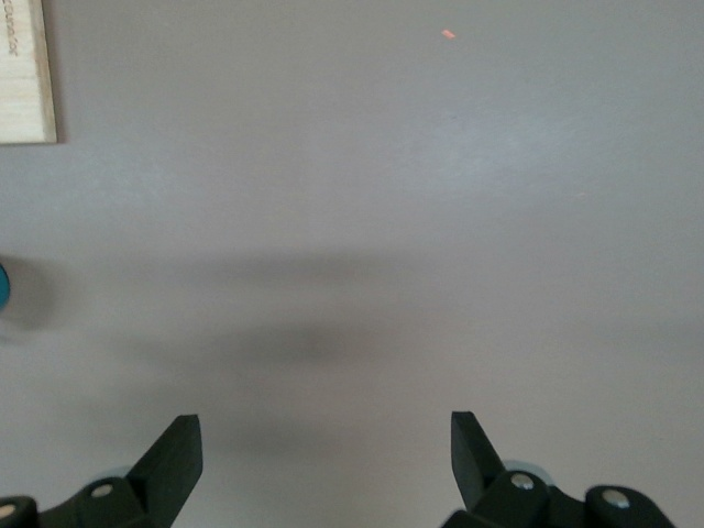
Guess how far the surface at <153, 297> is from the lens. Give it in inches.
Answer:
The distance between the lens and the surface at <153, 297> is 18.4 inches.
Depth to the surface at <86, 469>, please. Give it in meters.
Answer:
Along the camera's viewing axis, the surface at <86, 469> is 0.511 meters out.
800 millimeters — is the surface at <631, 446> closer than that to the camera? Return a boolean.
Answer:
true
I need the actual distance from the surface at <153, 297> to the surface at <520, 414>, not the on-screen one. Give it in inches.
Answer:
The estimated distance from the surface at <520, 414> to the surface at <153, 297> is 16.2 inches.
